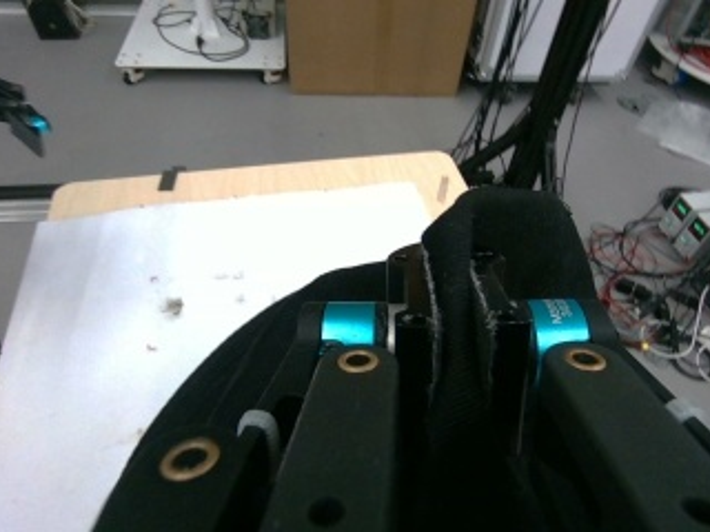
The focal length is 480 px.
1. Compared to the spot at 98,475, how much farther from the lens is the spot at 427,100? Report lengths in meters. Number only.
1.7
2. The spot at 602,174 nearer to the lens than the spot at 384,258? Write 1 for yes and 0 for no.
0
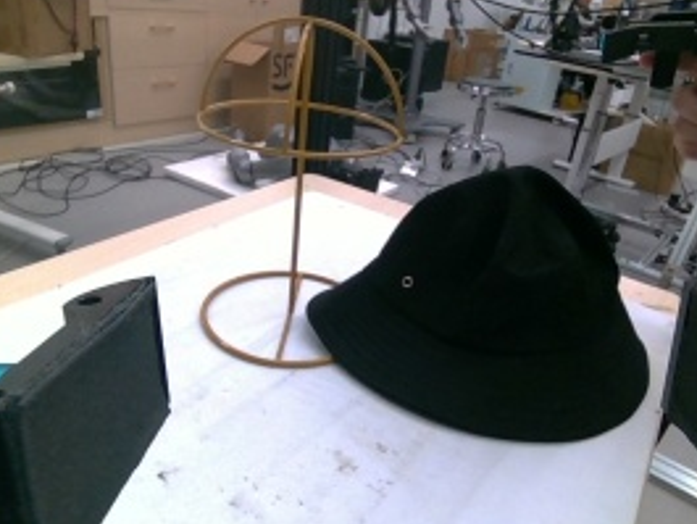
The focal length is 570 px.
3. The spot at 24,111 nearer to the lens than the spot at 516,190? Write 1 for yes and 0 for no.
0
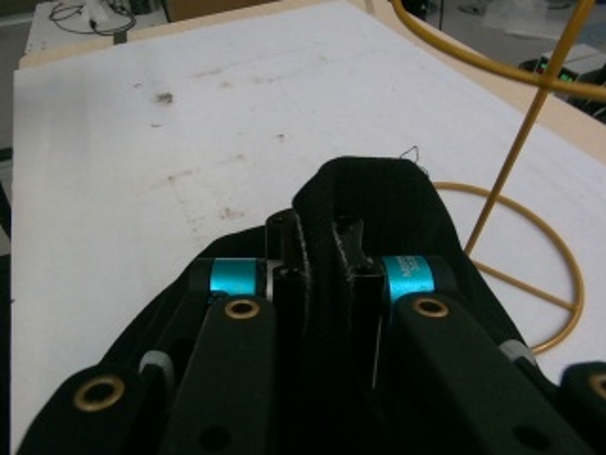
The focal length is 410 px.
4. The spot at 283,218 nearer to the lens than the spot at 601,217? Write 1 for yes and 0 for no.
1
